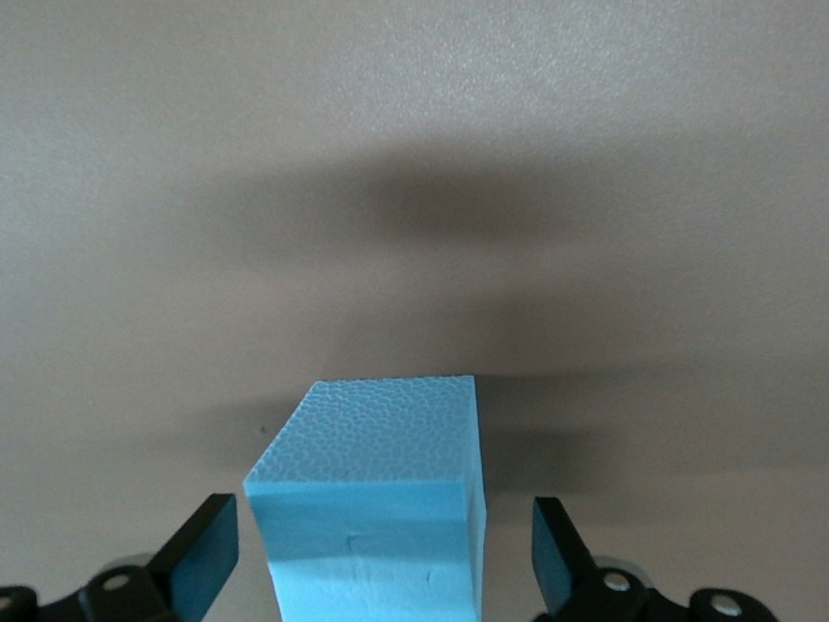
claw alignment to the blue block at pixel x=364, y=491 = 0.3cm to the left and 2.2cm up
